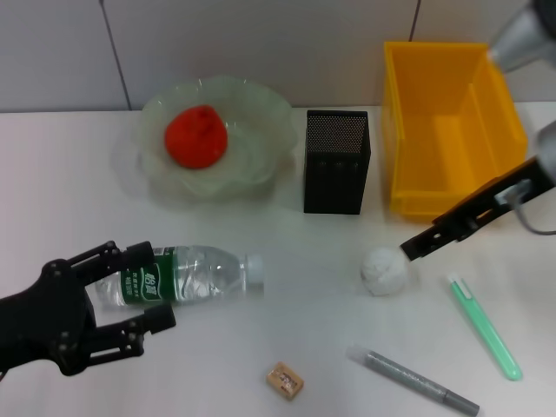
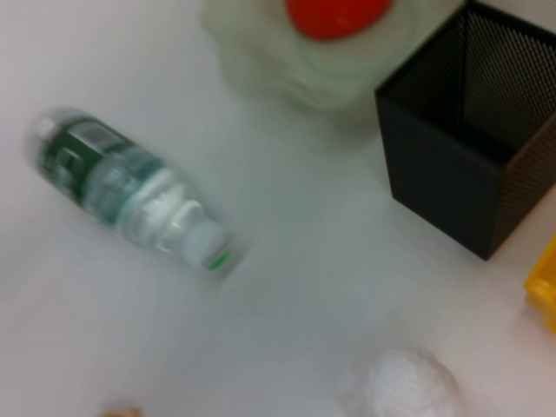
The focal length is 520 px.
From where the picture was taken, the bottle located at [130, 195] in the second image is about 0.34 m away.
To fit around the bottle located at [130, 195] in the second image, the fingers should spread 0.06 m.
